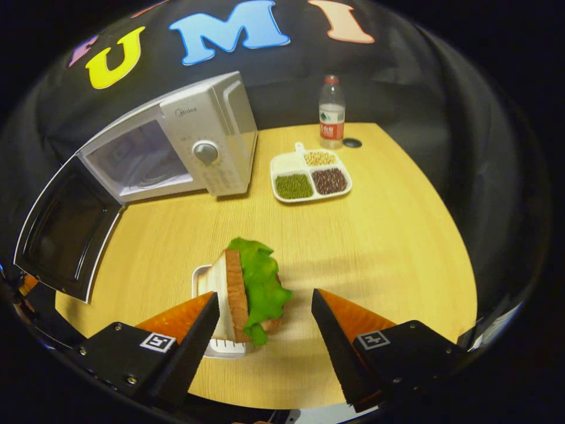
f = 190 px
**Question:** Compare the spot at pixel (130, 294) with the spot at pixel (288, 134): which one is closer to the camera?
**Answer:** spot at pixel (130, 294)

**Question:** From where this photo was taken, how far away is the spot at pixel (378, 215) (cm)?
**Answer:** 30.2

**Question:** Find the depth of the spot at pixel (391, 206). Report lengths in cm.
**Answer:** 31.0

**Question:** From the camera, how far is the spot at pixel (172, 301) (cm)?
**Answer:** 24.6

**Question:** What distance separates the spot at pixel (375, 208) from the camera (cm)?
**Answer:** 31.1

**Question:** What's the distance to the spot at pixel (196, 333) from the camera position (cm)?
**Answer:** 7.8

